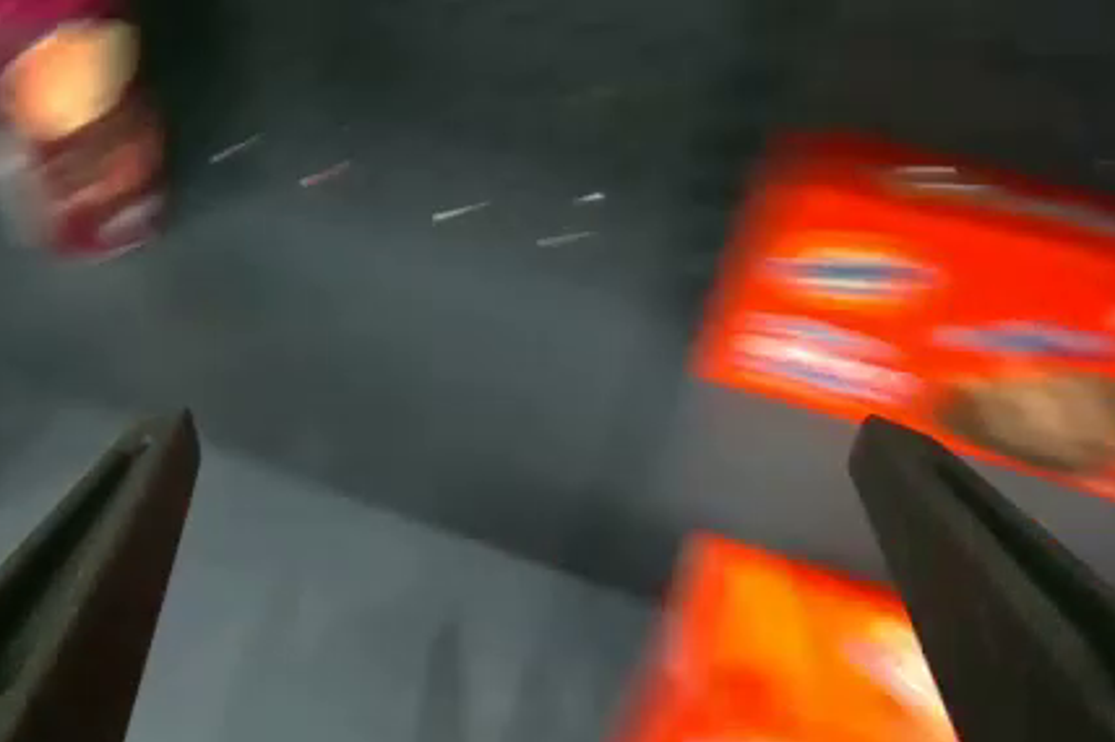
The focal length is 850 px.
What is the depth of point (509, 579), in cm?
30.8
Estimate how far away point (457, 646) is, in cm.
29.4
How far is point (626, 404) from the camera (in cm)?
35.3
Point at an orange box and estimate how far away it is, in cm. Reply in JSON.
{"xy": [1066, 326], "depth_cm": 29.1}
